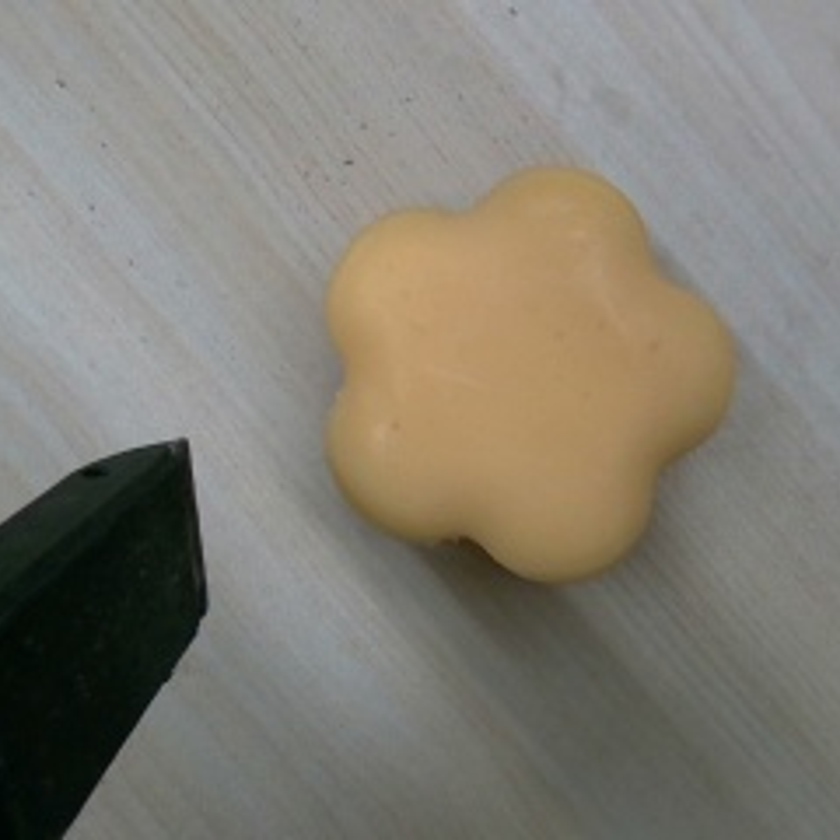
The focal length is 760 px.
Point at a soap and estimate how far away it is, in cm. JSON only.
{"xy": [523, 372], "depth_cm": 11.0}
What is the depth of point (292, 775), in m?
0.142
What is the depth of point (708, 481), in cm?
14.5
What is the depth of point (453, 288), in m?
0.110
